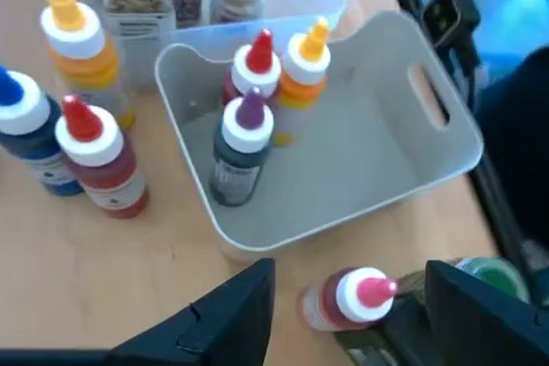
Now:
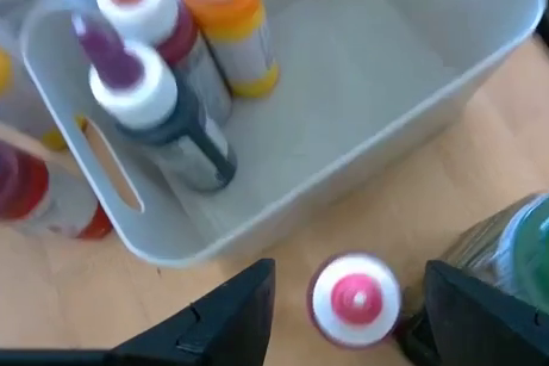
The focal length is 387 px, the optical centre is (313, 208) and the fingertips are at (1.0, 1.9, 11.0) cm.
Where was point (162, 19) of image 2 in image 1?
[271, 86]
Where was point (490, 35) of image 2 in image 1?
[445, 164]
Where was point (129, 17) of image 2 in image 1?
[255, 80]
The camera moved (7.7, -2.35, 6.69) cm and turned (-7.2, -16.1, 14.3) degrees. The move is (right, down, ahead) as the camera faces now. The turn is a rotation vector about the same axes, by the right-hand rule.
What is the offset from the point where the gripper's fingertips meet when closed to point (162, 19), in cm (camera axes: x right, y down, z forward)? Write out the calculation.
Same point in image 1: (271, 86)
Lens distortion: small
Corrected for the turn = (271, 86) rotated by (7.2, 16.1, -14.3) degrees = (343, 32)
Parallax in x = 343 - 162 = 181 px
Pixels from centre = 343 - 313 = 30 px
Depth = (focal length * move right - pixels from centre * move ahead) / parallax = (387 * 7.7 - 30 * 6.69) / 181 = (2979.9 - 200.7) / 181 = 2779.2 / 181 = 15.4 cm
Right of the camera = (x - centre x) * depth / focal length = (162 - 313) * 15.4 / 387 = -6.0 cm
Down from the camera = (y - centre y) * depth / focal length = (19 - 208) * 15.4 / 387 = -7.5 cm
Offset = (right, down, depth) - fingertips = (-6.0, -7.5, 15.4) - (1.0, 1.9, 11.0) = (-7.0, -9.4, 4.4) cm
If I closed now, would that point be between the fingertips? no
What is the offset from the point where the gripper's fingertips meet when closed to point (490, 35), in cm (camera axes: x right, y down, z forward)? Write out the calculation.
Same point in image 1: (445, 164)
Lens distortion: small
Corrected for the turn = (445, 164) rotated by (7.2, 16.1, -14.3) degrees = (563, 51)
Parallax in x = 563 - 490 = 73 px
Pixels from centre = 563 - 313 = 250 px
Depth = (focal length * move right - pixels from centre * move ahead) / parallax = (387 * 7.7 - 250 * 6.69) / 73 = (2979.9 - 1672.5) / 73 = 1307.4 / 73 = 17.9 cm
Right of the camera = (x - centre x) * depth / focal length = (490 - 313) * 17.9 / 387 = 8.2 cm
Down from the camera = (y - centre y) * depth / focal length = (35 - 208) * 17.9 / 387 = -8.0 cm
Offset = (right, down, depth) - fingertips = (8.2, -8.0, 17.9) - (1.0, 1.9, 11.0) = (7.2, -9.9, 6.9) cm
If I closed now, would that point be between the fingertips? no
